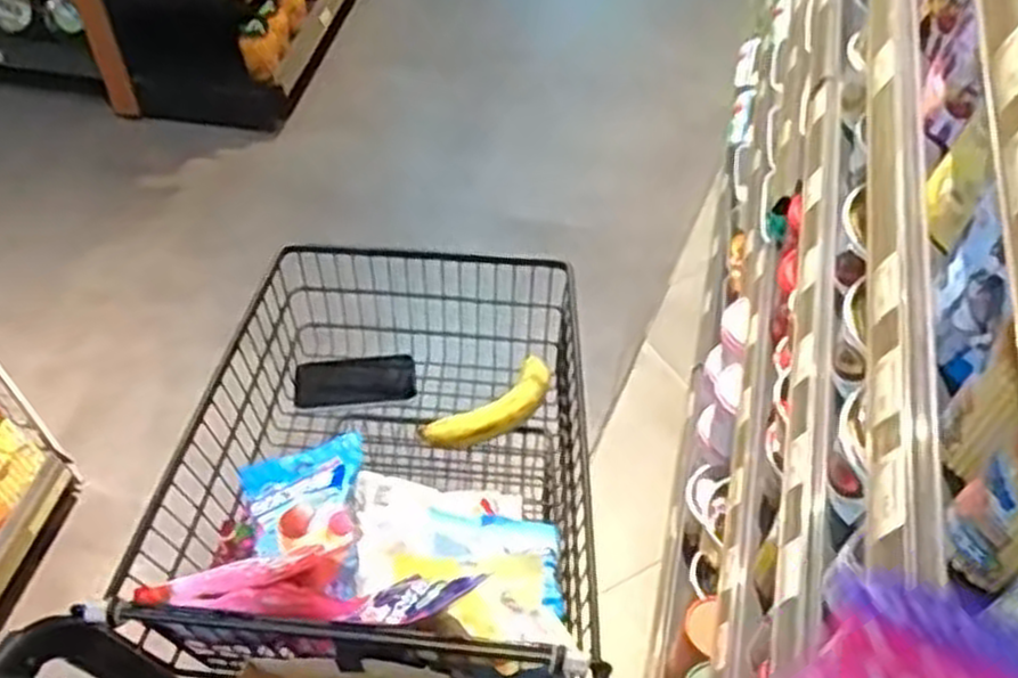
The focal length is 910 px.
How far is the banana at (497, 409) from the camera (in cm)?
112.7
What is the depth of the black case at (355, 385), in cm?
119.1
